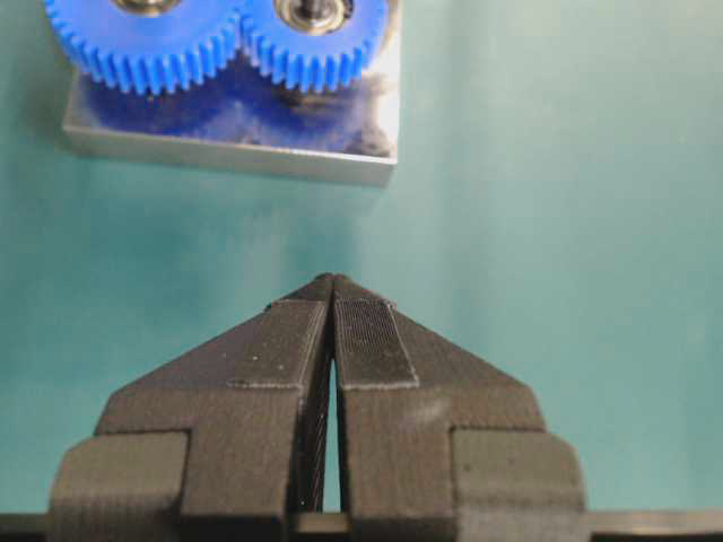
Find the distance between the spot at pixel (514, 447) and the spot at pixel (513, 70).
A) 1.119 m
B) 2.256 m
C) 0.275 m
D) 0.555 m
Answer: C) 0.275 m
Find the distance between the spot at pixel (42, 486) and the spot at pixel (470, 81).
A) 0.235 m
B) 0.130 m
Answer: A) 0.235 m
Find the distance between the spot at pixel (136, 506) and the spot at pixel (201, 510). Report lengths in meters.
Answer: 0.007 m
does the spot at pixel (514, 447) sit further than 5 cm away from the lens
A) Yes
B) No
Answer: A) Yes
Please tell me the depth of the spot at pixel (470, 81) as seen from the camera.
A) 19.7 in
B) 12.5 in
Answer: B) 12.5 in
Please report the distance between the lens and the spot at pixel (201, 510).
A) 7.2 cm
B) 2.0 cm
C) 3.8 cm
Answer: A) 7.2 cm
